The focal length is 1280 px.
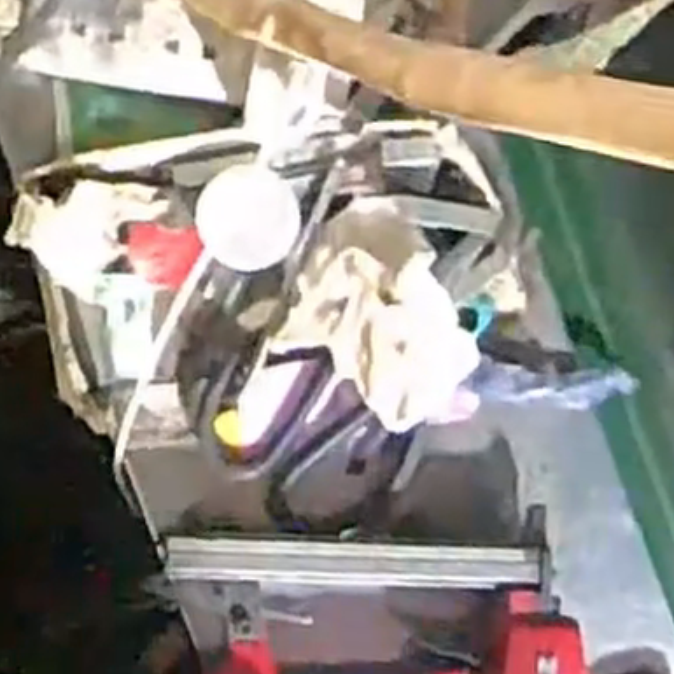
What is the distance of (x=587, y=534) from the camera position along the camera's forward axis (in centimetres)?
59.2

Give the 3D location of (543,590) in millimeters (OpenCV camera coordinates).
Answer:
(90, 111, 558)

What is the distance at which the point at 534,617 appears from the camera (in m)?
0.55

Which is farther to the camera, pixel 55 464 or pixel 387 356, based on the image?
pixel 55 464

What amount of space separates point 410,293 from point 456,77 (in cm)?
24.4

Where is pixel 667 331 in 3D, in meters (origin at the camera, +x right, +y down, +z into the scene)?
(0.157, -0.002, 0.619)

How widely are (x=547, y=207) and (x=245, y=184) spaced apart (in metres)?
0.16

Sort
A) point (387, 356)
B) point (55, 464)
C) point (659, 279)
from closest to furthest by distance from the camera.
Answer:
point (387, 356)
point (659, 279)
point (55, 464)

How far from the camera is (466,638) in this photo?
554 mm

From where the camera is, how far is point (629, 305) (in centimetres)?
62.1

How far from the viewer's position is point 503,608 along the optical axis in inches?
21.77

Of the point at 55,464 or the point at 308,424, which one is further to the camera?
the point at 55,464

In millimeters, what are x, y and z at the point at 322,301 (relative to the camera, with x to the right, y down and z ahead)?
(-6, -15, 543)

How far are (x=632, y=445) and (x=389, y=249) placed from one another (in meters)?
0.16

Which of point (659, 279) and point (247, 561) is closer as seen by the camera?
point (247, 561)

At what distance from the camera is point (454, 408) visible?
57.5 cm

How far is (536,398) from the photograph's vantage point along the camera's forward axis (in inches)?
22.78

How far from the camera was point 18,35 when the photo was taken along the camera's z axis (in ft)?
1.73

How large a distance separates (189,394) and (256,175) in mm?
99

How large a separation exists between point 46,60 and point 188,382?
0.15 m

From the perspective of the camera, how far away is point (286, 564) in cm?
55.5

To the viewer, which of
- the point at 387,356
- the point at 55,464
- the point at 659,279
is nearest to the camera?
the point at 387,356

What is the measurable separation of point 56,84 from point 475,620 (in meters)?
0.29
